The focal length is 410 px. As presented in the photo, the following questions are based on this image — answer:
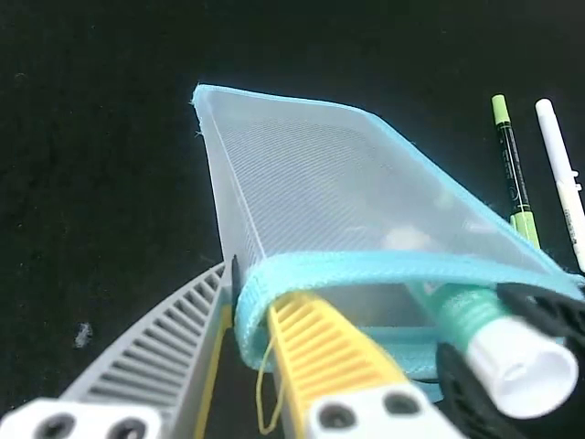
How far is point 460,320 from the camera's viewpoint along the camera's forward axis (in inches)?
5.10

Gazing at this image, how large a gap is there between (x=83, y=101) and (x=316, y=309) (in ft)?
1.078

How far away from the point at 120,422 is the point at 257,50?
37.6cm

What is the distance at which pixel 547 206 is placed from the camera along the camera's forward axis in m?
0.318

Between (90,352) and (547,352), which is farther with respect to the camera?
(90,352)

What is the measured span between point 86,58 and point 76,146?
0.335 feet

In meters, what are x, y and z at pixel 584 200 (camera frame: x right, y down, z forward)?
(0.228, -0.012, 0.323)

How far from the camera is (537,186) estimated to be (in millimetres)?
328

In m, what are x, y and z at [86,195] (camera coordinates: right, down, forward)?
(-0.154, -0.015, 0.309)

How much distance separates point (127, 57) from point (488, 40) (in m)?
0.350

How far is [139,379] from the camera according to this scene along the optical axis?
0.089 meters

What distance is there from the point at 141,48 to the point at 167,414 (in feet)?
1.260

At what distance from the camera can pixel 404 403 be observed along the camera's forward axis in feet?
0.270

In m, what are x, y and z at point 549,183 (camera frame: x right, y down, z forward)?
(0.204, -0.026, 0.329)

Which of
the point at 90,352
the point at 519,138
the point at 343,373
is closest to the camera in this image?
the point at 343,373

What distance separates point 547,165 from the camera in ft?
1.111

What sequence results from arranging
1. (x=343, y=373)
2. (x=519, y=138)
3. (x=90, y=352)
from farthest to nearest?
(x=519, y=138)
(x=90, y=352)
(x=343, y=373)

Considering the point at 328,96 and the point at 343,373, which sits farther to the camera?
the point at 328,96

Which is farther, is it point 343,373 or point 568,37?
point 568,37

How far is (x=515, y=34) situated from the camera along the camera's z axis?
41.8 cm

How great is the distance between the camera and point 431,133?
35.1 cm

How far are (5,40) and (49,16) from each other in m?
0.048

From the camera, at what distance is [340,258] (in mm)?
130
